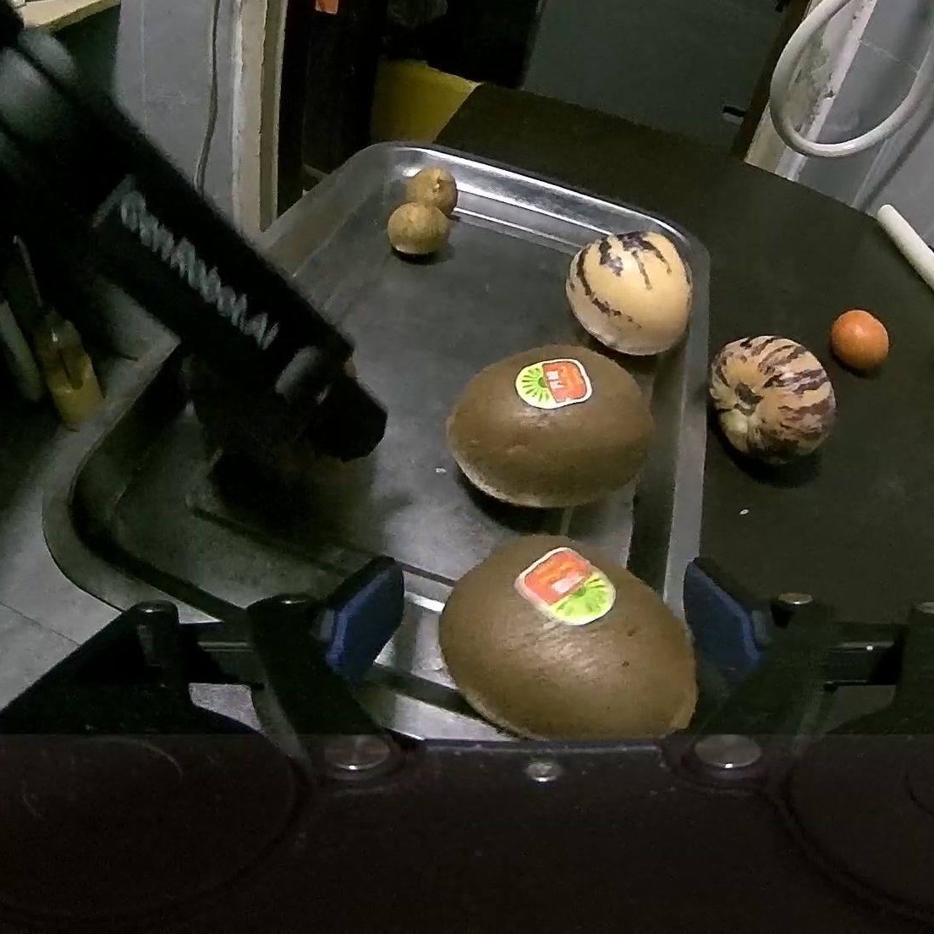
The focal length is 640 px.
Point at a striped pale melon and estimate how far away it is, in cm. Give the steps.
Position in the image: (630, 292)
Edges: (566, 293), (693, 293)
Size in the image = 693 - 566 = 127 px
Real size ≈ 5.4 cm
Distance from the camera = focal length · real size / size in the image = 640 · 5.4 / 127 = 27.2 cm
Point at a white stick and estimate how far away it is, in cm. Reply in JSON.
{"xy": [918, 249], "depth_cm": 45.6}
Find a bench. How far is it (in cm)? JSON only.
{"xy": [901, 512], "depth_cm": 26.1}
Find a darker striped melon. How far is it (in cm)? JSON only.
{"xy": [774, 398], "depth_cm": 22.8}
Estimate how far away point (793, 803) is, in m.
0.046
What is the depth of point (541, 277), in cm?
31.0
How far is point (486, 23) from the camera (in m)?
1.426
